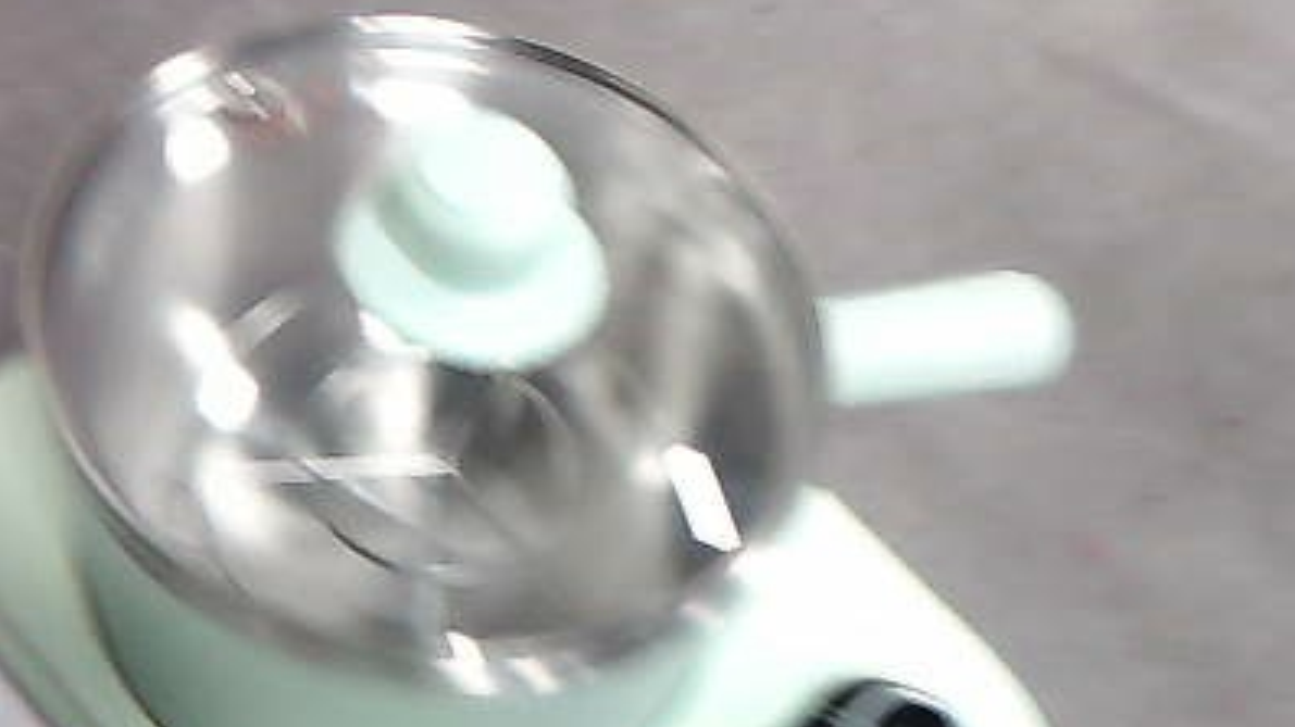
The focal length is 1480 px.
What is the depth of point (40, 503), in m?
0.345
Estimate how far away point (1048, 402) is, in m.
0.533
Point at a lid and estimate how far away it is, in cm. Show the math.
Location: (425, 340)
Opposite edges: (33, 245), (803, 445)
Apparent size = sqrt((803 - 33)^2 + (445 - 245)^2) = 796 px
Actual size ≈ 15.4 cm
Distance = focal length * actual size / apparent size = 1480 * 15.4 / 796 = 28.6 cm
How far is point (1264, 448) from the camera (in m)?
0.552
